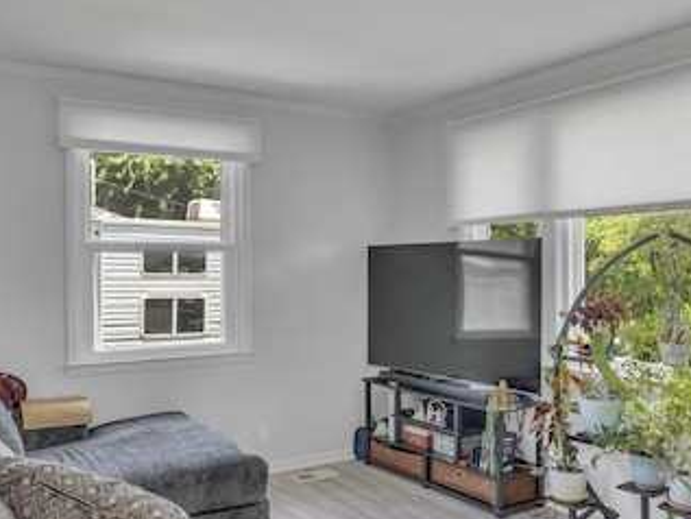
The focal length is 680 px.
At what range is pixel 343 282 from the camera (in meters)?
4.82

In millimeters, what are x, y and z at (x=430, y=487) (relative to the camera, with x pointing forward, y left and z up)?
(4100, -507, -1380)

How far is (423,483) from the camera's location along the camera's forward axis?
415 centimetres

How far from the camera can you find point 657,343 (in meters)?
3.10

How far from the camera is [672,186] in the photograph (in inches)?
129

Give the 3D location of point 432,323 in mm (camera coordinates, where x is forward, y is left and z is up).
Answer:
(4251, -532, -403)

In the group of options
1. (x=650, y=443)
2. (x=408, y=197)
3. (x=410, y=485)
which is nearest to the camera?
(x=650, y=443)

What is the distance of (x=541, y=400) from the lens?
371 cm

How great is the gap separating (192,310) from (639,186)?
8.57 ft

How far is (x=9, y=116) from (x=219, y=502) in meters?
2.32

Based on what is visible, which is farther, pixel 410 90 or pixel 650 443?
pixel 410 90

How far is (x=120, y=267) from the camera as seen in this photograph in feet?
13.0

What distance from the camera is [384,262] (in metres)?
4.69

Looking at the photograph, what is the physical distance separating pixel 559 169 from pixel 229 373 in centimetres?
231

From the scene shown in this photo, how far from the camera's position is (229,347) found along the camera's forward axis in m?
4.32

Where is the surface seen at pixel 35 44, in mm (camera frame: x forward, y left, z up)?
(3317, 1528, 1054)

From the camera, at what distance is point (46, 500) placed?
4.57 ft

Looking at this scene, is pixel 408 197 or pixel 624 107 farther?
pixel 408 197

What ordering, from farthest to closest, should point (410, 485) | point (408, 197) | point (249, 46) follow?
point (408, 197), point (410, 485), point (249, 46)

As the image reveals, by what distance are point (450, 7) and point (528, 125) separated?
4.06 ft

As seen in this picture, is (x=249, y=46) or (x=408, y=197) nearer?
(x=249, y=46)

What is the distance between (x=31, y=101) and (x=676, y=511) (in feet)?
12.1

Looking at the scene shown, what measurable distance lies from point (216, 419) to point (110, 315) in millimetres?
945
